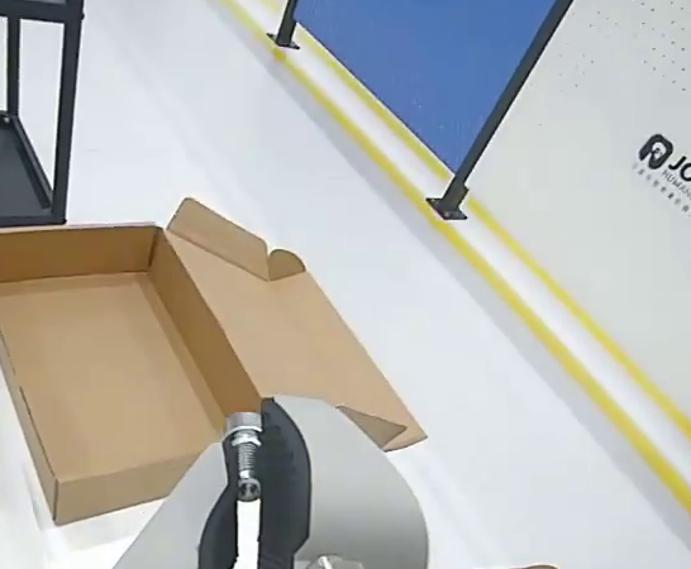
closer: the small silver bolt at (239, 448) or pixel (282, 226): small silver bolt at (239, 448)
